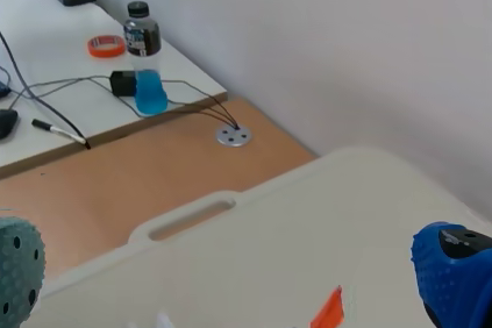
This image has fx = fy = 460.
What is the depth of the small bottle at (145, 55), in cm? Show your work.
Physical size ~ 22.4 cm
Endpoints: (137, 1), (155, 113)
Size in pixels = sqrt((155 - 137)**2 + (113 - 1)**2) = 113 px
Distance = focal length * physical size / size in pixels = 460 * 22.4 / 113 = 91.2 cm
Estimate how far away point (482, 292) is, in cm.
8.8
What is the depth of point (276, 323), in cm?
41.0
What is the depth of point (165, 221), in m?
0.50
